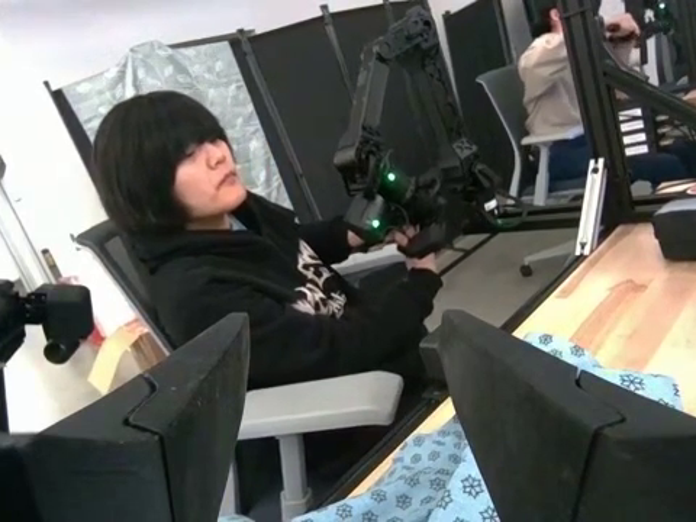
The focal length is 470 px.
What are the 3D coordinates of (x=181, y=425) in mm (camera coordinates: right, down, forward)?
(-24, 24, 66)

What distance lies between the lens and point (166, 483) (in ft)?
0.201

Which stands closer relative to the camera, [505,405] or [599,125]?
[505,405]

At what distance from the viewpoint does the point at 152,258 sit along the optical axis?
615 millimetres

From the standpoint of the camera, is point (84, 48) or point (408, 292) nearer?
point (408, 292)

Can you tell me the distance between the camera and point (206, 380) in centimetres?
7.5

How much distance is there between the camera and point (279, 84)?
2.720 meters

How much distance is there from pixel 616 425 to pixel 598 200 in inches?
29.85

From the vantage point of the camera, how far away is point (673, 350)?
45.1 centimetres

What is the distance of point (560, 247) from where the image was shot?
75.8cm

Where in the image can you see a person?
[225, 261]

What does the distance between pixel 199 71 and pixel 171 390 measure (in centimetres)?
262.0

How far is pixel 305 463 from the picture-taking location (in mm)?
472

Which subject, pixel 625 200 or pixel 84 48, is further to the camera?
pixel 84 48

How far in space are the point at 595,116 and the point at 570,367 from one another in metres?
0.780

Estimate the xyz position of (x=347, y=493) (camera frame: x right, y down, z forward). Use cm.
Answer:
(-0.1, 20.3, 41.2)

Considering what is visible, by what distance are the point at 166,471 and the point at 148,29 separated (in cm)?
327.1

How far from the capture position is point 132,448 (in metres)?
0.053
